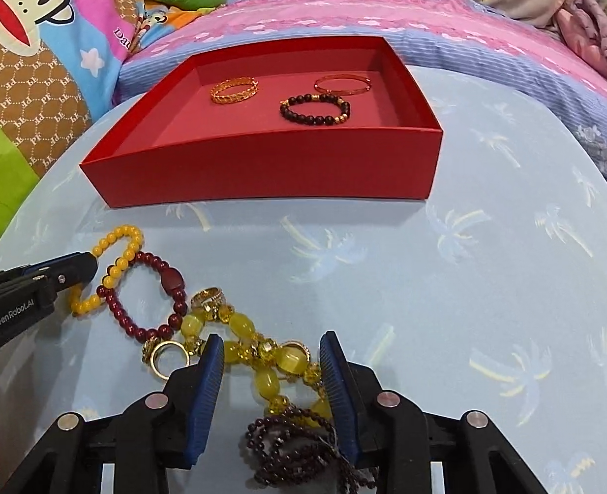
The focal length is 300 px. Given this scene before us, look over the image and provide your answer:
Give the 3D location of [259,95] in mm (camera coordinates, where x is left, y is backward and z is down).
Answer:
(44, -303, -167)

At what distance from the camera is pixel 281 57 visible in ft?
1.051

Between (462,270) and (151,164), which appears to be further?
(151,164)

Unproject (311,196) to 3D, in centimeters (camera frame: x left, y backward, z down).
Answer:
(-0.5, -18.9, -3.1)

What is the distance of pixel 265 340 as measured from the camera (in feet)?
0.432

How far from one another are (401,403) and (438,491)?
0.067 metres

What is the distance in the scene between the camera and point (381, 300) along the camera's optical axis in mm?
145

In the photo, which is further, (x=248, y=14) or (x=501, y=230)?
(x=248, y=14)

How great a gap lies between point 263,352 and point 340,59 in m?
0.337

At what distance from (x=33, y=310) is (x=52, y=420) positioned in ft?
0.259

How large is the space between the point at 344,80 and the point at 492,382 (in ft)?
1.054

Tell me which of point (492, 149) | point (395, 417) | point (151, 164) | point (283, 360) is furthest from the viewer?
point (492, 149)

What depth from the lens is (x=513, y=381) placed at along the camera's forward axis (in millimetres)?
109

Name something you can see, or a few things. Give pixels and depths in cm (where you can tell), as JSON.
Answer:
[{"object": "red box", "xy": [271, 167], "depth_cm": 17.2}, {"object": "round table", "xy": [468, 281], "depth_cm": 14.5}, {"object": "thin gold bangle", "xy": [343, 83]}, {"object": "gold cuff", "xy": [233, 89], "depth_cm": 32.6}, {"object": "dark bead bracelet", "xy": [315, 110]}, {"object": "translucent yellow bead bracelet", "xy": [265, 382]}]

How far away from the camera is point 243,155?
0.545ft

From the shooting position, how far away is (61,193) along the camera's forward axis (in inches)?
9.74

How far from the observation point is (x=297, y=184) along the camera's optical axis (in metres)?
0.182

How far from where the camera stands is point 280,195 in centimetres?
19.1
